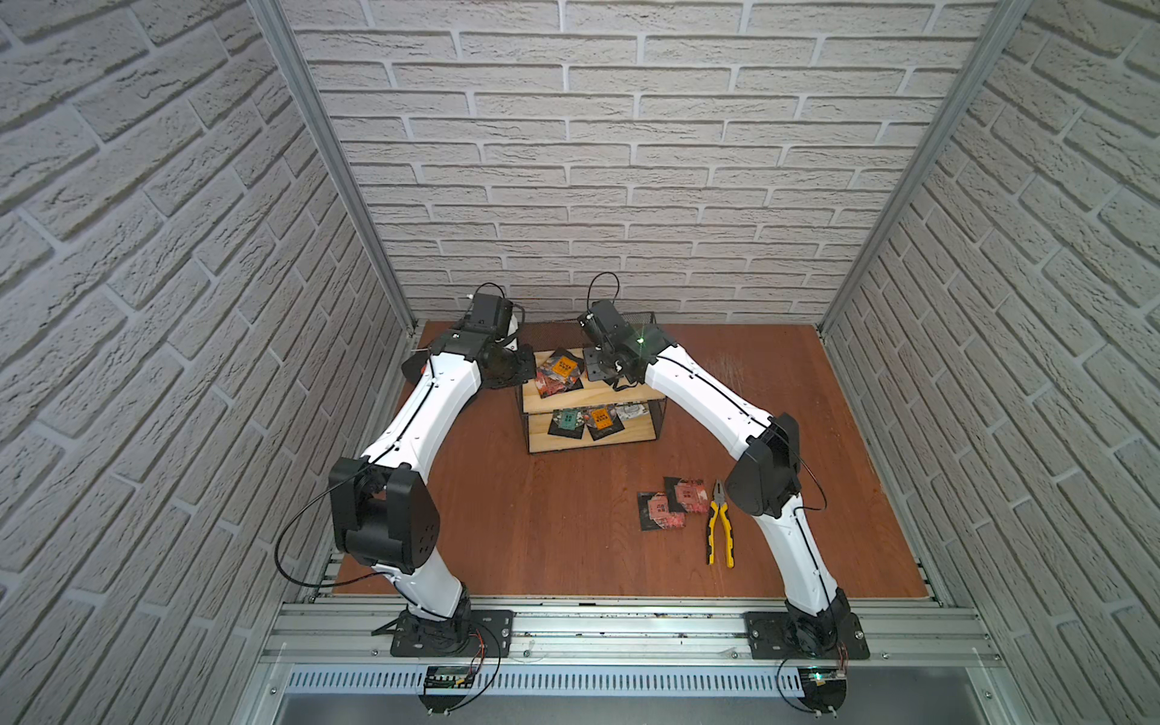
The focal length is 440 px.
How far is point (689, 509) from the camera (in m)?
0.894
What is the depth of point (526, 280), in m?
1.159
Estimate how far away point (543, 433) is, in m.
0.994
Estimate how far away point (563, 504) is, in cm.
90.8
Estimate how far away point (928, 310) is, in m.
0.886
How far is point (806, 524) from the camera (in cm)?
62.5
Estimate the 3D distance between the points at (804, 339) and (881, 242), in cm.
29.9
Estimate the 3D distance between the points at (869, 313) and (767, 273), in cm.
26.2
